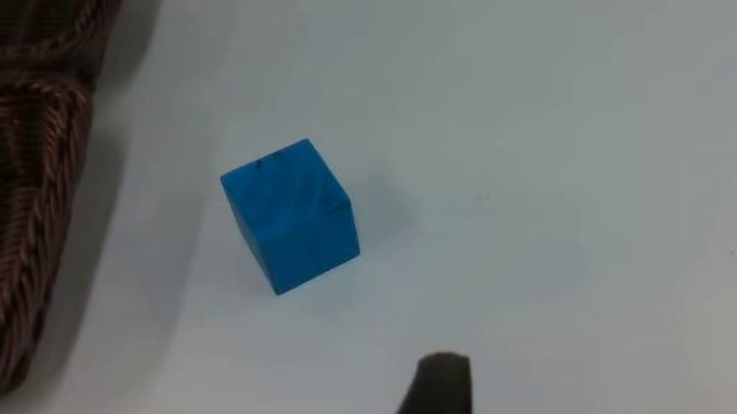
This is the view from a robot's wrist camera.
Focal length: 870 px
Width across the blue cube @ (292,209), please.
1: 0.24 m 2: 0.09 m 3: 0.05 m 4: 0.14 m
3: 0.05 m
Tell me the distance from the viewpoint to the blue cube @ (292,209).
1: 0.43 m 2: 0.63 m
1: 0.43 m
